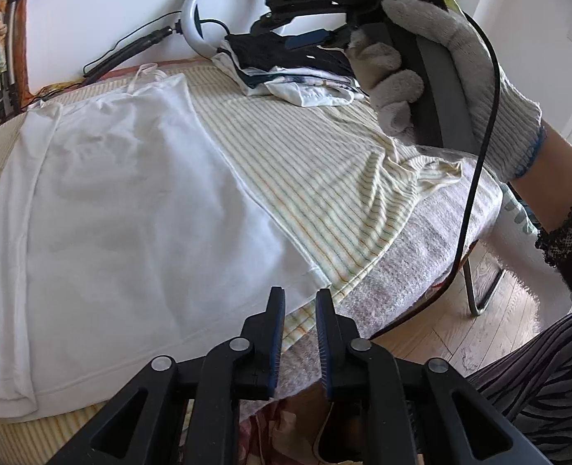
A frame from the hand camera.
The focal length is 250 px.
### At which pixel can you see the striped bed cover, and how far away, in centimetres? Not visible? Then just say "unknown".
(323,185), 23.8 cm

